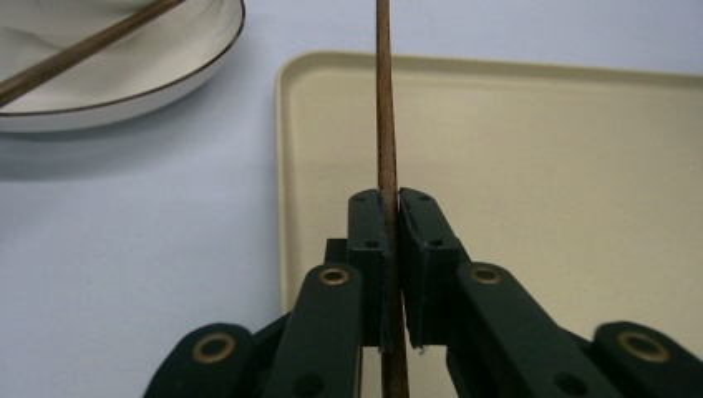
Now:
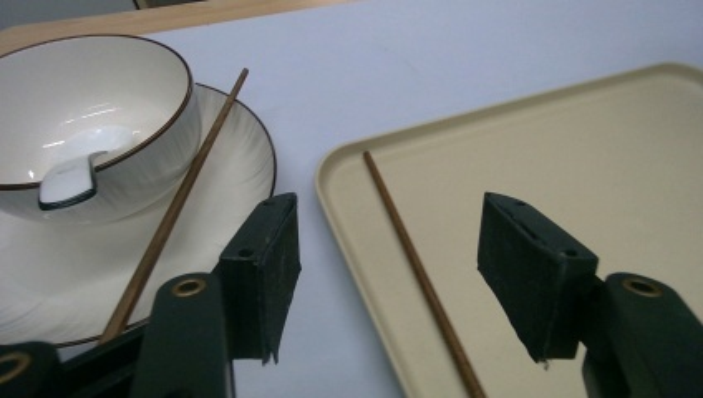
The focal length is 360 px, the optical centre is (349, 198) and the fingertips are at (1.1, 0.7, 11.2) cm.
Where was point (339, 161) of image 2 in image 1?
[315, 68]
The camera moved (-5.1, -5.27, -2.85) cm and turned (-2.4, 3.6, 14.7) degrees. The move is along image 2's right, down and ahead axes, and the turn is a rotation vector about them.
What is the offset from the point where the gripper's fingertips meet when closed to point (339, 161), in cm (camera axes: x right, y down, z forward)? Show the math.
Same point in image 1: (315, 68)
Lens distortion: small
With the camera's turn undone = (315, 68) rotated by (2.4, -3.6, -14.7) degrees = (257, 66)
Disparity in y = 66 - 161 = -95 px
Pixels from centre = 66 - 198 = -132 px
Depth = (focal length × move down - pixels from centre × move ahead) / disparity = (360 × (-5.27) - (-132) × (-2.85)) / (-95) = (-1897.2 - 376.2) / (-95) = -2273.4 / (-95) = 23.9 cm
Right of the camera = (x - centre x) × depth / focal length = (339 - 349) × 23.9 / 360 = -0.7 cm
Down from the camera = (y - centre y) × depth / focal length = (161 - 198) × 23.9 / 360 = -2.5 cm
From the fingertips = (right, down, depth) - fingertips = (-0.7, -2.5, 23.9) - (1.1, 0.7, 11.2) = (-1.8, -3.2, 12.7) cm
Is that point where the fingertips would close? no
